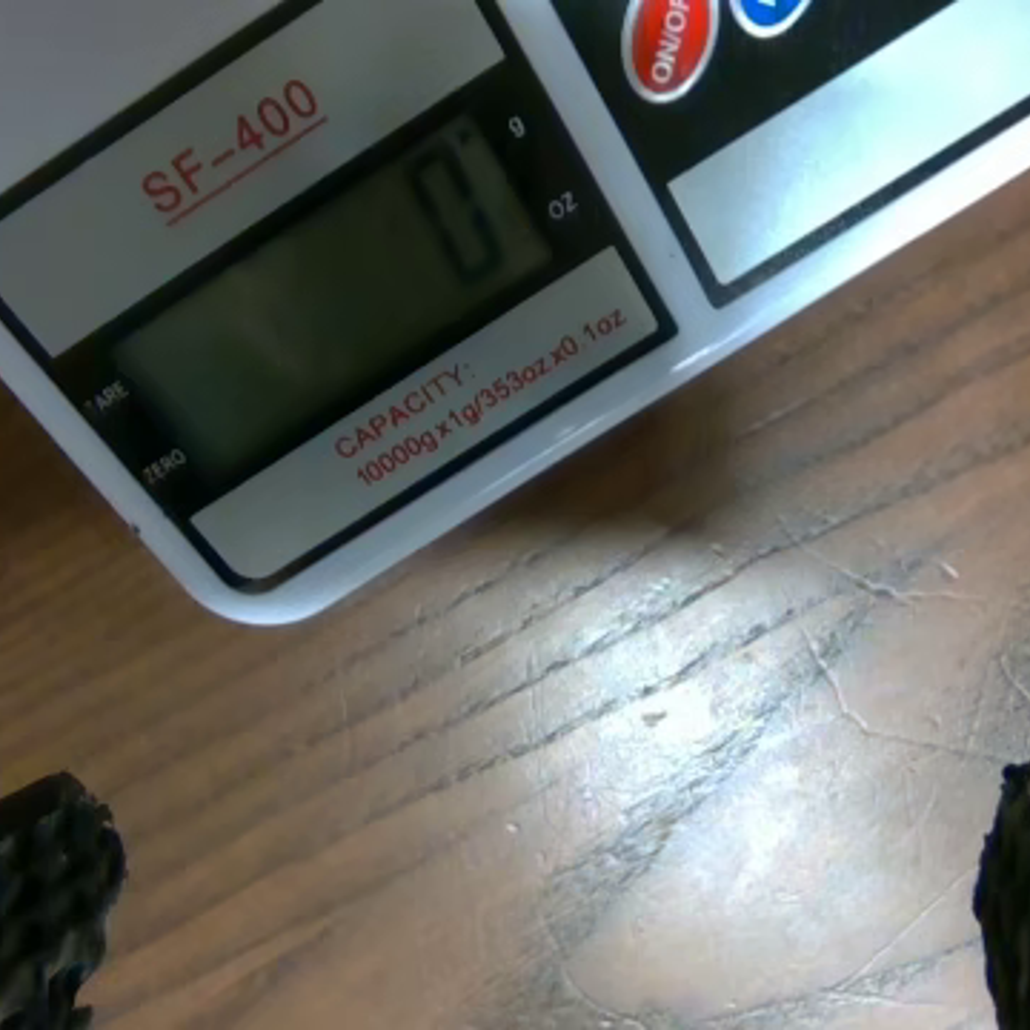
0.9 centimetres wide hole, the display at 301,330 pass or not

No

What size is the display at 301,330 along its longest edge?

5.2 centimetres

